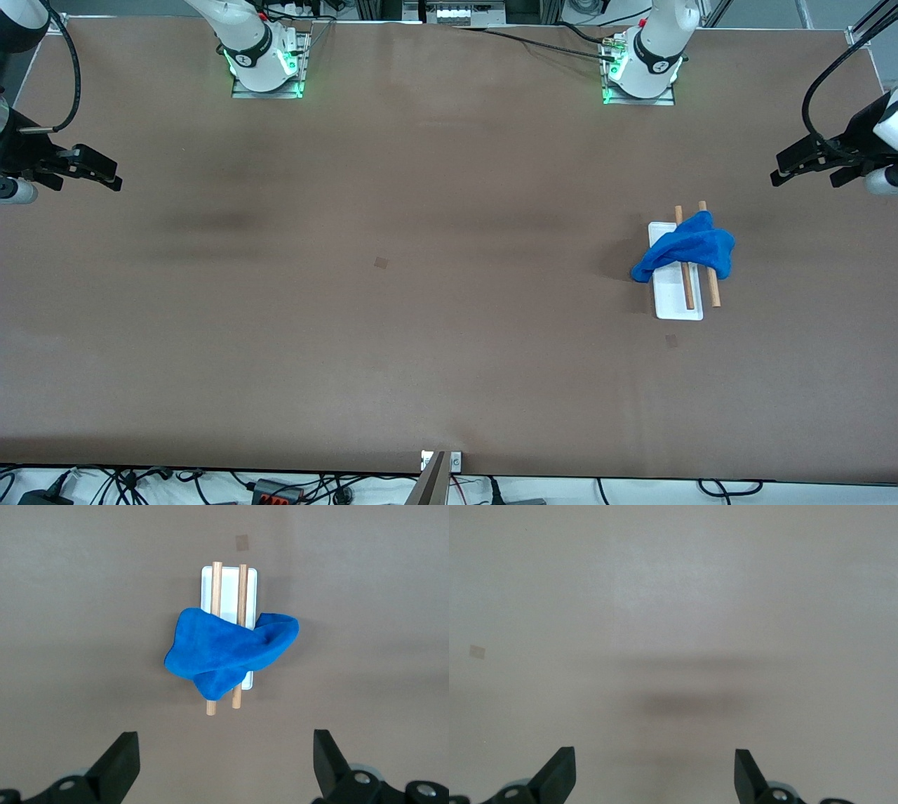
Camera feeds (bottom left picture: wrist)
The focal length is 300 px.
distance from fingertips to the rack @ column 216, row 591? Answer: 30.2 cm
